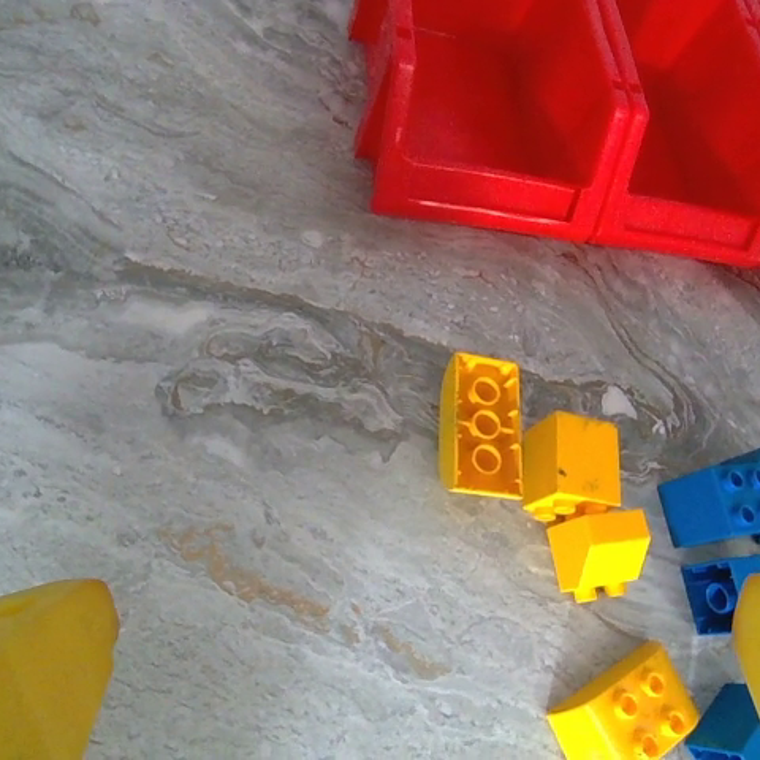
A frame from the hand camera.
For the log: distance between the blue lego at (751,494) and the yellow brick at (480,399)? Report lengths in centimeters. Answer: 13.5
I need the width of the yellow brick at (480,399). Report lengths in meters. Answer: 0.035
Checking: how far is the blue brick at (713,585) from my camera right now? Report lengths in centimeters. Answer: 28.6
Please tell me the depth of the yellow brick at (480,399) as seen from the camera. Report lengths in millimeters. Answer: 276
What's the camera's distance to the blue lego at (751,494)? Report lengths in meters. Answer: 0.286
